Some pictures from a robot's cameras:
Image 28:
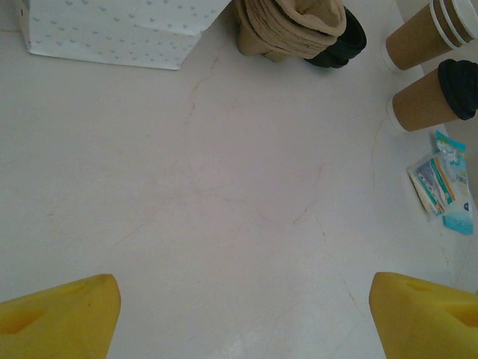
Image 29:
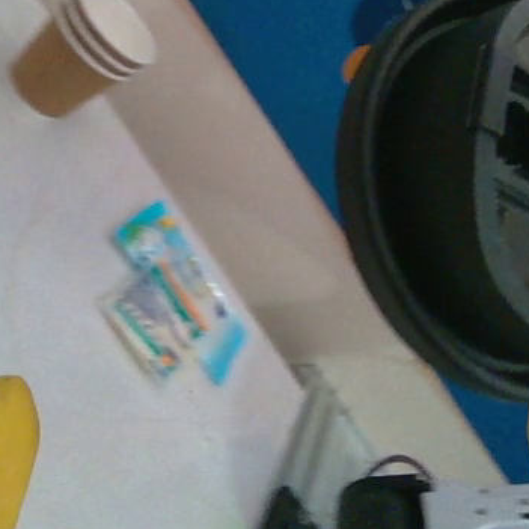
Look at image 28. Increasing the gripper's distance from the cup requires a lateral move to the left.
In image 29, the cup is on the left.
